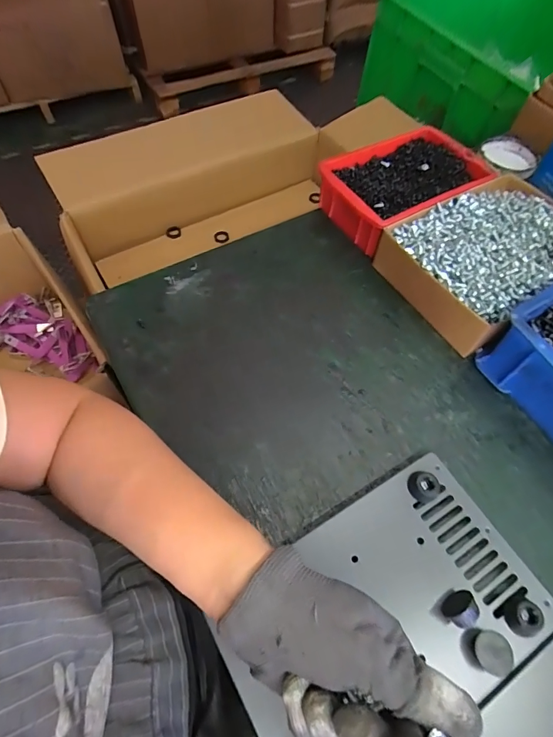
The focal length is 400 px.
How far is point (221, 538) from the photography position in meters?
0.234

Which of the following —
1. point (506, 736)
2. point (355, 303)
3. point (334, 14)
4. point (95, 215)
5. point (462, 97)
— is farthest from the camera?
point (334, 14)

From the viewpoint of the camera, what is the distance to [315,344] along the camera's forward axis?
0.428 metres

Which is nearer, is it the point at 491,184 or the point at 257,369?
the point at 257,369

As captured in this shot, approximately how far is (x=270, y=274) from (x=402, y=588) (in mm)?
340

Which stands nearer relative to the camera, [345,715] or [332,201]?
[345,715]

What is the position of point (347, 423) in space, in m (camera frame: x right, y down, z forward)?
(0.069, 0.053, 0.384)

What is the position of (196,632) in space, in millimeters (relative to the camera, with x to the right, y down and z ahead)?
(-78, 255, 384)

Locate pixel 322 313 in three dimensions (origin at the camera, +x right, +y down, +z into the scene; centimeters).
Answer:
(5.2, -6.2, 44.7)

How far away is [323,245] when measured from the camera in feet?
1.626

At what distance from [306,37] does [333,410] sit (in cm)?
248.3

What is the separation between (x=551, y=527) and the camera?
0.345 m

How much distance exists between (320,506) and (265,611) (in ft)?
0.494

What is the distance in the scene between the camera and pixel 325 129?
2.728 feet

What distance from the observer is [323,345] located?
427mm

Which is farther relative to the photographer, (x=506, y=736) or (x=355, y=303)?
(x=355, y=303)

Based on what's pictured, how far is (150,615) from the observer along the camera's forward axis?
1.065 feet

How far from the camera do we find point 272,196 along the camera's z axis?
0.880 m

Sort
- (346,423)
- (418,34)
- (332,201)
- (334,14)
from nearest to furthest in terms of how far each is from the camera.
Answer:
(346,423) → (332,201) → (418,34) → (334,14)

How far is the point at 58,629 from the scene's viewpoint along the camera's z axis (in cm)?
20.9

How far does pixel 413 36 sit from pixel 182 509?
3.682ft

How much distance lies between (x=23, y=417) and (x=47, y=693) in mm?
150

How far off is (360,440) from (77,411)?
0.798 ft
